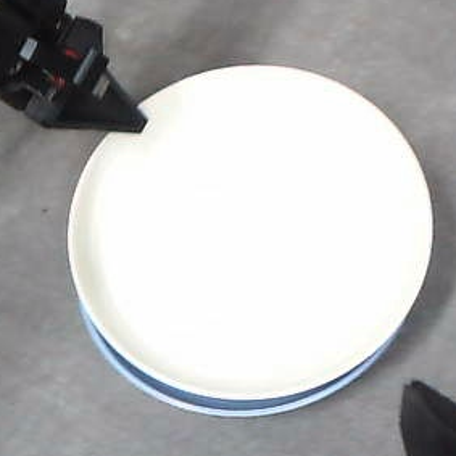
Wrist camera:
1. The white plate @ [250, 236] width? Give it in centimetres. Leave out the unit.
20.6
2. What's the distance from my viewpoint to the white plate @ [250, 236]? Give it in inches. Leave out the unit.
16.9
